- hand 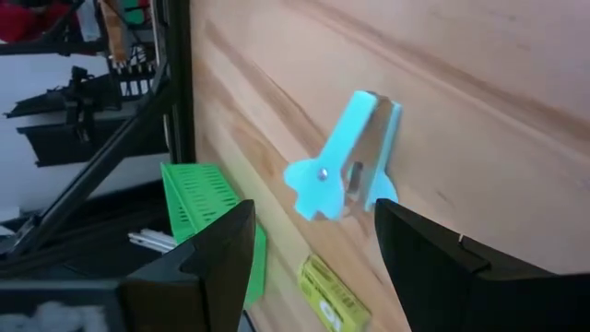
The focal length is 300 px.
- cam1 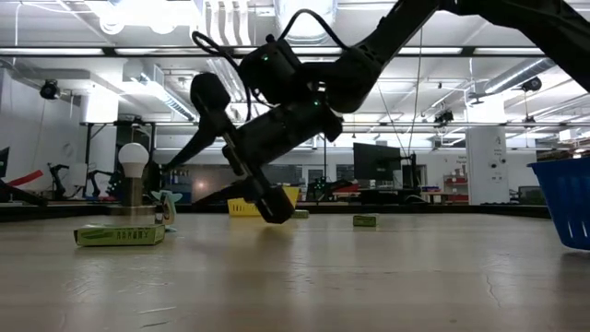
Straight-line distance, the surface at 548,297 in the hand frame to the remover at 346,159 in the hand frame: 7.6 cm.
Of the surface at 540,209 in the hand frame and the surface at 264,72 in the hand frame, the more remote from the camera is the surface at 264,72 in the hand frame.
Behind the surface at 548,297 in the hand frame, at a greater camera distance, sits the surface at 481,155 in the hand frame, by 5.3 cm.
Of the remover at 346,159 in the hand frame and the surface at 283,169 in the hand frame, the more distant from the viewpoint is the surface at 283,169 in the hand frame.
